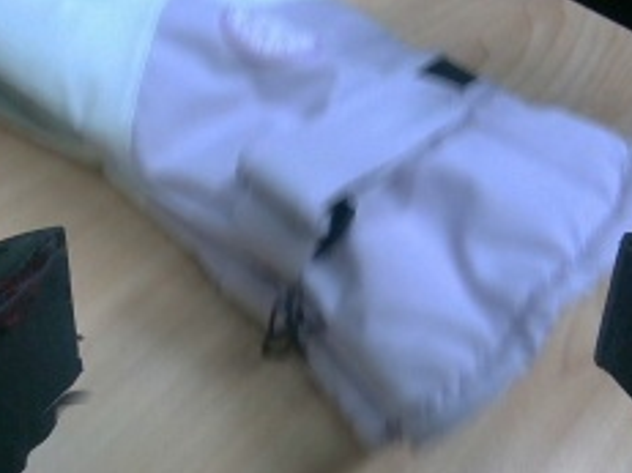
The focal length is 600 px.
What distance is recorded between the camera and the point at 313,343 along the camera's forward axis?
0.170 meters

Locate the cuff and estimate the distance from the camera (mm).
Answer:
(469, 269), 146 mm

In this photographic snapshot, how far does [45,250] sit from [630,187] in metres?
0.152

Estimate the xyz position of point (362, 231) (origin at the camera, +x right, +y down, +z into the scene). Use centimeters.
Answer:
(1.1, -0.1, 14.7)

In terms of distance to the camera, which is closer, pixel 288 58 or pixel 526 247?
pixel 526 247

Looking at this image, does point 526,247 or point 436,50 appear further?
point 436,50

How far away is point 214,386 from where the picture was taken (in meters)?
0.185

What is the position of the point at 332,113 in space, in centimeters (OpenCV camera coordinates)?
(0.4, -3.3, 16.1)

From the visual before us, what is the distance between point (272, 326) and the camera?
0.193 meters

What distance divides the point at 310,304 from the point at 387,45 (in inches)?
3.86

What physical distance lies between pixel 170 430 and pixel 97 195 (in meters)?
0.098

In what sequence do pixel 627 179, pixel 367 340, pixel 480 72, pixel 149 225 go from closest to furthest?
pixel 367 340
pixel 627 179
pixel 149 225
pixel 480 72

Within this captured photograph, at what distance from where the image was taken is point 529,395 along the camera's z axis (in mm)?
203

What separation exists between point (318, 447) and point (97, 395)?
69mm

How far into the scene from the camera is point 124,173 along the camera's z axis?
0.576ft

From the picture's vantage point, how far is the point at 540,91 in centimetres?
31.3

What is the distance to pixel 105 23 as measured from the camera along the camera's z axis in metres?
0.176

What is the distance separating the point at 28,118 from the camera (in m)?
0.215
